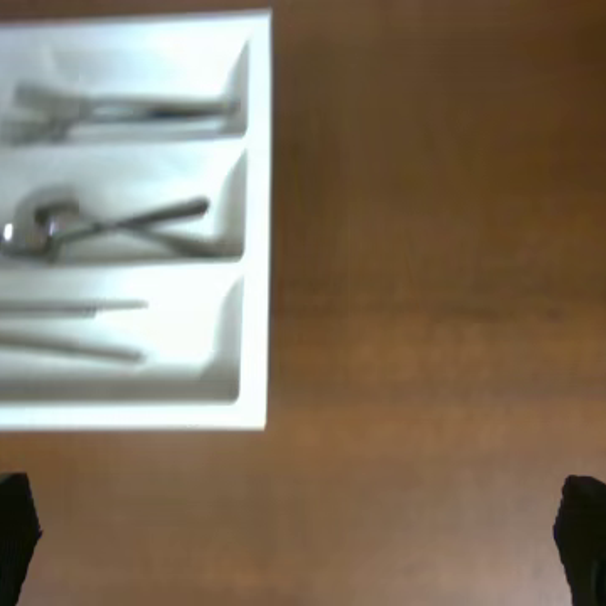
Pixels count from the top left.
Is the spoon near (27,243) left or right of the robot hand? left
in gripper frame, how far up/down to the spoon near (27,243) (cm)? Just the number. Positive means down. 7.0
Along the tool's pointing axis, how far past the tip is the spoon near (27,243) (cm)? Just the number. 34.8
